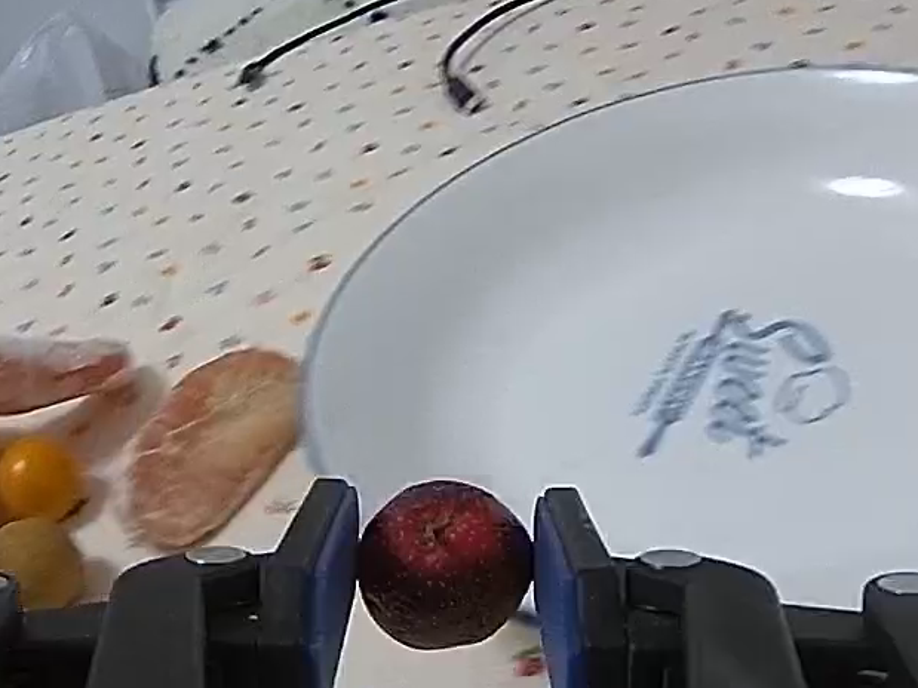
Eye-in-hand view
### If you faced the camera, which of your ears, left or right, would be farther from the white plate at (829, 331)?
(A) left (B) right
B

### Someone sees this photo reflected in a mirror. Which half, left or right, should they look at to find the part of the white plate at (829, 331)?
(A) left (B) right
A

